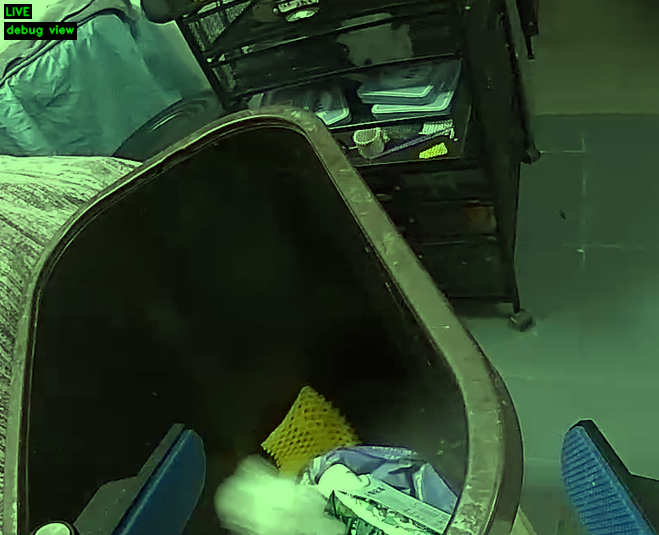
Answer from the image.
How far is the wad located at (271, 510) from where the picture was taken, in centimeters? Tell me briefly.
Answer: 31.0 centimeters or so.
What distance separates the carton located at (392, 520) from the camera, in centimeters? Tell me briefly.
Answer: Somewhere near 31.0 centimeters.
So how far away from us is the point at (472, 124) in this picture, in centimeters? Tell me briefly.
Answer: I'd estimate 58.6 centimeters.
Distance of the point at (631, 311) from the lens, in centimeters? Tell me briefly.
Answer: Maybe 81.0 centimeters.
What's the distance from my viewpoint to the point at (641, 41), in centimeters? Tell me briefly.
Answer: About 139.5 centimeters from the camera.
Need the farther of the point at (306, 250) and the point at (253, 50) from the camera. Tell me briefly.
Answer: The point at (253, 50), I'd say.
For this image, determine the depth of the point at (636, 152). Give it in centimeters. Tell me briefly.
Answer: Approximately 106.4 centimeters.
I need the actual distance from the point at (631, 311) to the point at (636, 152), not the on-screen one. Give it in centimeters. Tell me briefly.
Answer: Close to 47.6 centimeters.
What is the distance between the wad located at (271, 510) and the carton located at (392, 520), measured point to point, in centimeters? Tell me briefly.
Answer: My estimate is 7.9 centimeters.
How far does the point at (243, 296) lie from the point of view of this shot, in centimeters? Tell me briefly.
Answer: About 40.1 centimeters from the camera.
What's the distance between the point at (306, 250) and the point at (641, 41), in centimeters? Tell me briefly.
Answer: They're about 163.0 centimeters apart.
